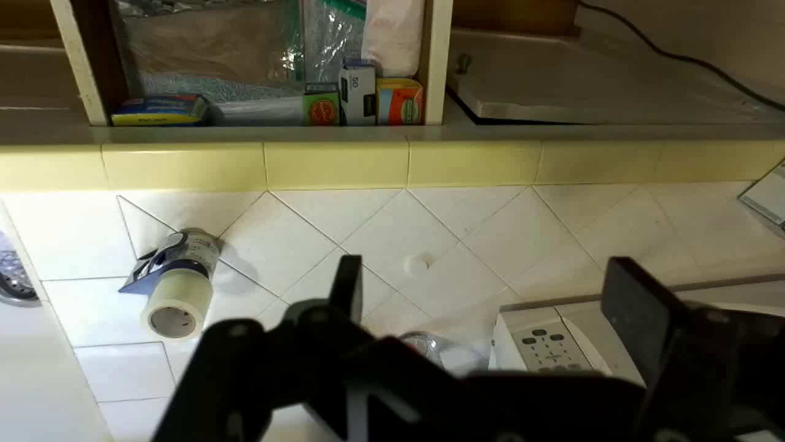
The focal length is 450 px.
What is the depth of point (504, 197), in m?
0.547
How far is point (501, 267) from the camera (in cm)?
60.5
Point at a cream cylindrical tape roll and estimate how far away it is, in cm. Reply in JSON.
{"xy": [175, 310], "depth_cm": 44.8}
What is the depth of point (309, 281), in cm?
57.2
